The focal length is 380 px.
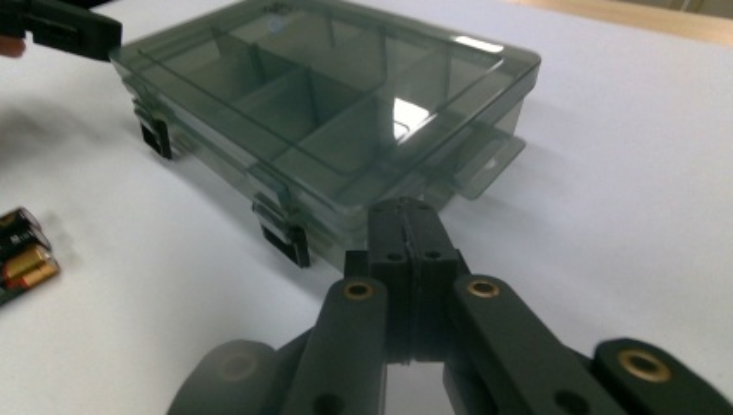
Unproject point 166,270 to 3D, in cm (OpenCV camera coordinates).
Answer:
(-9.0, 2.9, 16.9)

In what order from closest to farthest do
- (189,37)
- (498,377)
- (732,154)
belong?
(498,377), (732,154), (189,37)

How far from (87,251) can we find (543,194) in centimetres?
22.2

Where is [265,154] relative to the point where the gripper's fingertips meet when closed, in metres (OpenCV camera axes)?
(-0.048, -0.027, 0.034)

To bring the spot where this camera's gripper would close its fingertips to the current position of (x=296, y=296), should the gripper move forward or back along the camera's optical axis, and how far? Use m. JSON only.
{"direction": "forward", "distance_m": 0.043}

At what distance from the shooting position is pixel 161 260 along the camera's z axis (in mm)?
173

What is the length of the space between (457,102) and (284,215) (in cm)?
8.7

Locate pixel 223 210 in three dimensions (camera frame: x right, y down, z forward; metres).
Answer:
(-0.072, 0.002, 0.191)

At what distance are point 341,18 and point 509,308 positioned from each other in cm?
23.0

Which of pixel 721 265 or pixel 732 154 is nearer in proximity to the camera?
pixel 721 265

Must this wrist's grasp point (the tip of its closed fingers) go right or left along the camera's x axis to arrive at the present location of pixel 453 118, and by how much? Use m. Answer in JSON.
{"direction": "right", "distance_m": 0.028}

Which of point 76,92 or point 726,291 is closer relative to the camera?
point 726,291

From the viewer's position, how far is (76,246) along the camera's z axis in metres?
0.18

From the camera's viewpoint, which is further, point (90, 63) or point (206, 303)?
point (90, 63)

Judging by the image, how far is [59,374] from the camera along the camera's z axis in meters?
0.14

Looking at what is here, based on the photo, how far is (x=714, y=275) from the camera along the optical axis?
0.478 feet

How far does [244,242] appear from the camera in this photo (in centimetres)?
17.6

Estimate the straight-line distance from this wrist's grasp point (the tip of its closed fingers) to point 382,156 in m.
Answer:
0.04

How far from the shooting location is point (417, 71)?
0.19m

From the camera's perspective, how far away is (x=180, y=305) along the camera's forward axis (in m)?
0.16

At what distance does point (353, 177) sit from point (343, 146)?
0.067 ft

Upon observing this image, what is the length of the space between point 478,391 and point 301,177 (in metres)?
0.10

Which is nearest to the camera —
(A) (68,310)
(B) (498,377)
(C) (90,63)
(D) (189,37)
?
(B) (498,377)

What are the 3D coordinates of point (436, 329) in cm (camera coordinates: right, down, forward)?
(1.5, 2.6, 7.9)

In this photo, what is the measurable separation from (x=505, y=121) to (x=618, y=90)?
0.334 ft

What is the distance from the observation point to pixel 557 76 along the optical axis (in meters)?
0.24

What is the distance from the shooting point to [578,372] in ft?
0.17
